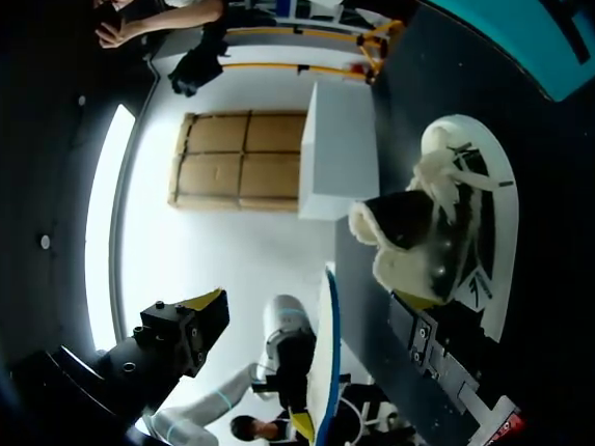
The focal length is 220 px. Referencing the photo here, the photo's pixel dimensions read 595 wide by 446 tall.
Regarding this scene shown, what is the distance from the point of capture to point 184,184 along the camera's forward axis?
1517 millimetres

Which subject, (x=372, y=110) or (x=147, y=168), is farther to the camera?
(x=147, y=168)

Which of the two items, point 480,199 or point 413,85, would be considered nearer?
point 480,199

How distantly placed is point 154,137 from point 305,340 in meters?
2.21

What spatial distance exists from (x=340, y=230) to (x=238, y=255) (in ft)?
3.52

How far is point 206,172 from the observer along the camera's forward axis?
5.006 ft

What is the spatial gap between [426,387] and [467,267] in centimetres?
21.0

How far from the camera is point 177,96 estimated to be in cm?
173.3

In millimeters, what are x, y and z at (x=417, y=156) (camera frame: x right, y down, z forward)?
(180, -100, 283)

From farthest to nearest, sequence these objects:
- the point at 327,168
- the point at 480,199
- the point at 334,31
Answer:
the point at 334,31 > the point at 327,168 > the point at 480,199

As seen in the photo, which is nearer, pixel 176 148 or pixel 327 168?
pixel 327 168

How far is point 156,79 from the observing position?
171.5cm

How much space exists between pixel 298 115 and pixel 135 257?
188.3 centimetres

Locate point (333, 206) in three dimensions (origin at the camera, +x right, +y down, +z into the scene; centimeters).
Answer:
(8.8, -3.9, 52.5)

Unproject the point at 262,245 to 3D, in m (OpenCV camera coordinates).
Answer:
(-0.264, 0.167, 1.618)

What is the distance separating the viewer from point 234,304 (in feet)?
5.15

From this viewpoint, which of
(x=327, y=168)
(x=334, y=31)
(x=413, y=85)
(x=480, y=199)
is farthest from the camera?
(x=334, y=31)

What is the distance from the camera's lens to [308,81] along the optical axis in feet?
5.67

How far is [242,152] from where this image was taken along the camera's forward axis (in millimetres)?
1542

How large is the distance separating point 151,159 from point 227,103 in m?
0.89

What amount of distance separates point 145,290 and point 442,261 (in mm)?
2124

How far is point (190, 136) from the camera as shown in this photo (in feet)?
5.13

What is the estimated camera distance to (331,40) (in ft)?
5.01
